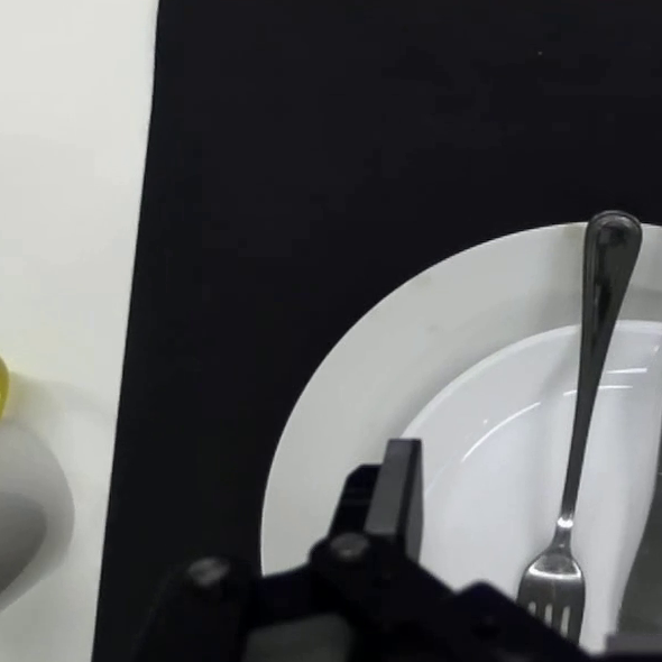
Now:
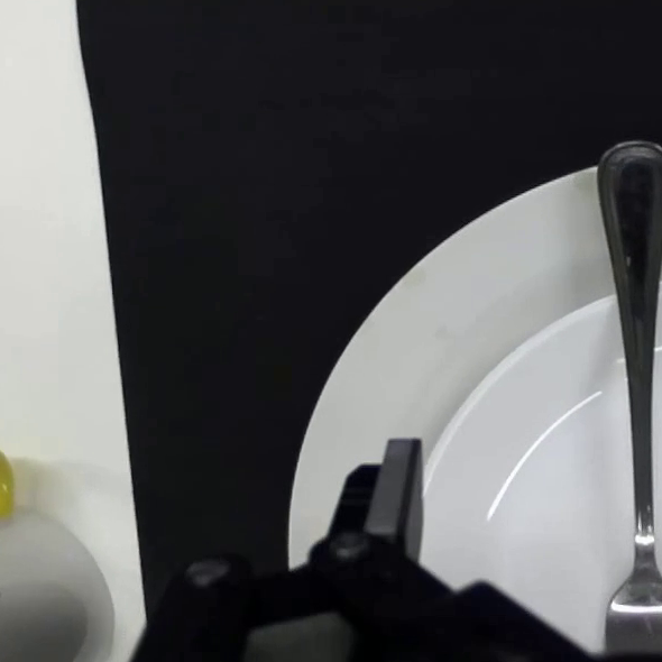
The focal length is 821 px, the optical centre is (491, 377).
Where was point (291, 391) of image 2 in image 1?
[283, 354]
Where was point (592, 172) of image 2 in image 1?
[581, 227]
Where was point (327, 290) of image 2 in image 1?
[333, 274]
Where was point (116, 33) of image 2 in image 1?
[189, 18]
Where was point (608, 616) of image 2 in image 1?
[523, 579]
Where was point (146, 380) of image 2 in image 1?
[150, 322]
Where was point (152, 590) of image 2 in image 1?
[113, 510]
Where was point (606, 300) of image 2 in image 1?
[572, 327]
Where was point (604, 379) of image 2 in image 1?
[554, 389]
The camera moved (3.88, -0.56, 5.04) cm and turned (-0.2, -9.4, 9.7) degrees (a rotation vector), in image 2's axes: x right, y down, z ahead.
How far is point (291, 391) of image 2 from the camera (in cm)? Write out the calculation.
Same point in image 1: (283, 354)
Lens distortion: small
Corrected for the turn = (283, 354) rotated by (0.2, 9.4, -9.7) degrees = (420, 375)
Shift in x = 420 − 291 = 129 px
Pixels from centre = 420 − 491 = -71 px
Depth = (focal length × move right − pixels from centre × move ahead) / shift = (821 × 3.88 − (-71) × 5.04) / 129 = (3185.48 − (-357.84)) / 129 = 3543.32 / 129 = 27.5 cm
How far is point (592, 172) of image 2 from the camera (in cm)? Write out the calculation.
Same point in image 1: (581, 227)
Lens distortion: small
Corrected for the turn = (581, 227) rotated by (0.2, 9.4, -9.7) degrees = (692, 195)
Shift in x = 692 − 592 = 100 px
Pixels from centre = 692 − 491 = 201 px
Depth = (focal length × move right − pixels from centre × move ahead) / shift = (821 × 3.88 − 201 × 5.04) / 100 = (3185.48 − 1013.04) / 100 = 2172.44 / 100 = 21.7 cm
